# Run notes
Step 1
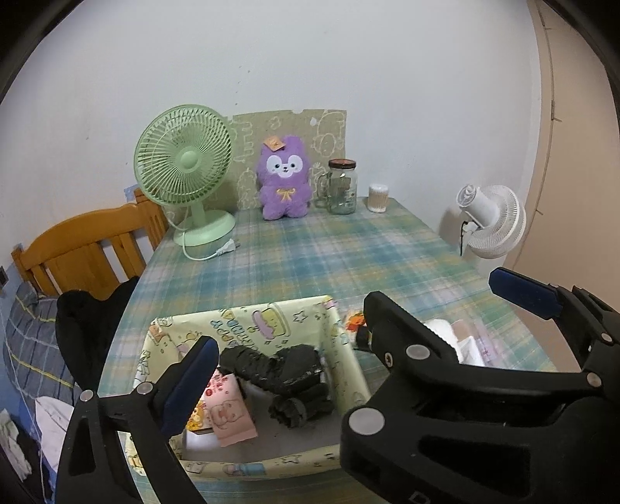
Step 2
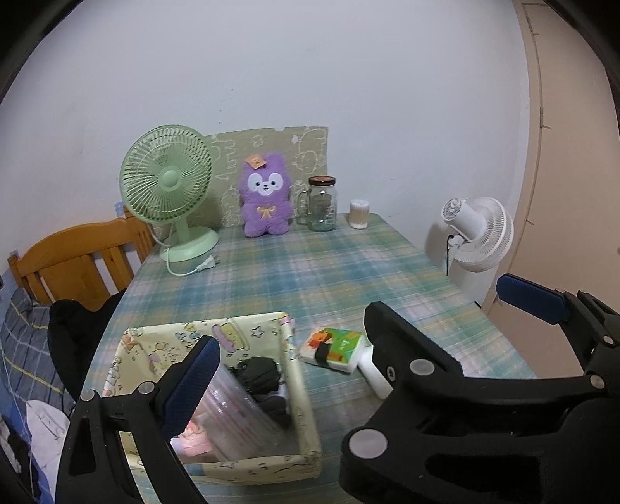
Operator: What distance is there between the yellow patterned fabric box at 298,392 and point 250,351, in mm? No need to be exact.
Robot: Around 101 millimetres
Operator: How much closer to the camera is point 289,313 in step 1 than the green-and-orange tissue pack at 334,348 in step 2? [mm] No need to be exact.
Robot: 46 millimetres
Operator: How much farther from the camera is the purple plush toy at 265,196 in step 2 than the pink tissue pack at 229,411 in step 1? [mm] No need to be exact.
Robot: 387 millimetres
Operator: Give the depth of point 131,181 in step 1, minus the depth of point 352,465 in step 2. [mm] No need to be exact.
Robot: 484 millimetres
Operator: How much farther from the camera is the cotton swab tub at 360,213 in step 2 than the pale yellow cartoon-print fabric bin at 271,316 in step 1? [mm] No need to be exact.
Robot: 405 millimetres
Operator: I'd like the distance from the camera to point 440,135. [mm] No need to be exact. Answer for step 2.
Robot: Around 665 millimetres
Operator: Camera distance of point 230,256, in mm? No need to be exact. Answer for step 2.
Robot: Around 537 millimetres
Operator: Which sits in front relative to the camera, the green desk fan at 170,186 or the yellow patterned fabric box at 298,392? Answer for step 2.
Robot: The yellow patterned fabric box
